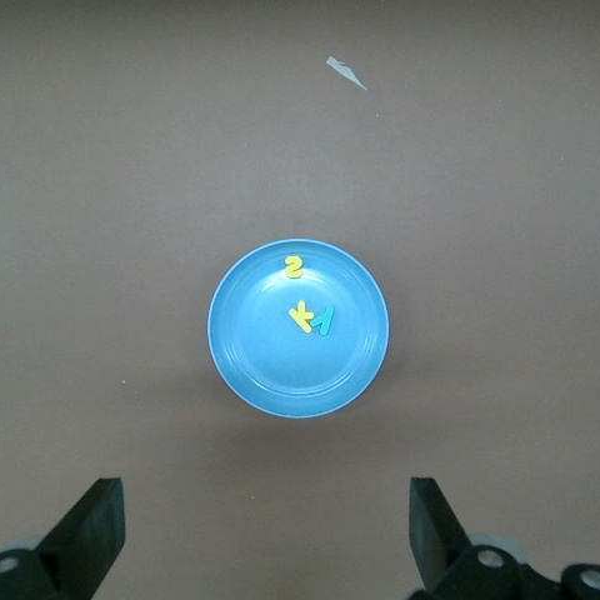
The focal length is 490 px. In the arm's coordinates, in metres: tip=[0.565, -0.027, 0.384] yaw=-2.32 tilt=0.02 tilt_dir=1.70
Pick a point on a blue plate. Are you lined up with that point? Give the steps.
Blue plate: at (299, 321)
Where the gripper would land: (294, 325)
Gap right in the picture ~ 0.005 m
Gap up in the picture ~ 0.003 m
Picture right, in the arm's axes = (cos(yaw), sin(yaw)) = (cos(-2.32), sin(-2.32)) = (-0.681, -0.732)
Picture up, in the arm's axes = (-sin(yaw), cos(yaw)) = (0.732, -0.681)
Move = gap right * picture right + gap up * picture up = 0.005 * (-0.681, -0.732) + 0.003 * (0.732, -0.681) = (-0.001, -0.006) m
Target = tip + move = (0.565, -0.027) + (-0.001, -0.006) = (0.564, -0.033) m
Length of the move = sqrt((-0.001)**2 + (-0.006)**2) = 0.006 m
Lined up (within 0.02 m)? 0.006 < 0.02, so yes
